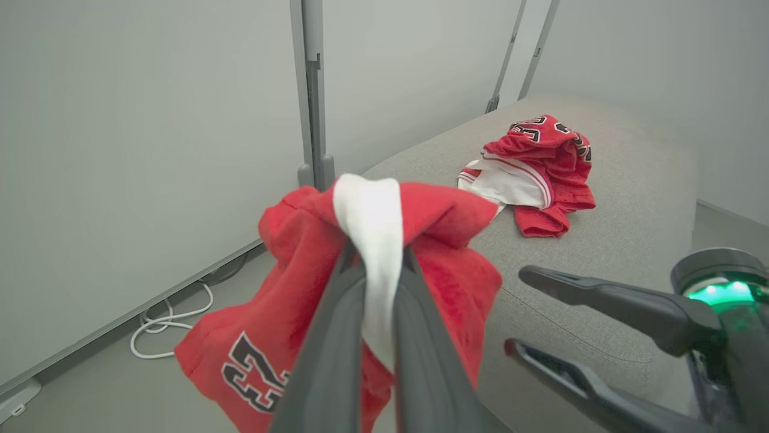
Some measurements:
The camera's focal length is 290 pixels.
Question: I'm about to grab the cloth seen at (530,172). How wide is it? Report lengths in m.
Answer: 0.170

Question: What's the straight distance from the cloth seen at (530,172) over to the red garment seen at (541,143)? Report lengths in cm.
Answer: 5.3

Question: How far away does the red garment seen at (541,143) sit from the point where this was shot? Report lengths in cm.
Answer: 40.8

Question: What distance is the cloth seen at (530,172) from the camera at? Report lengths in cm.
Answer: 44.6

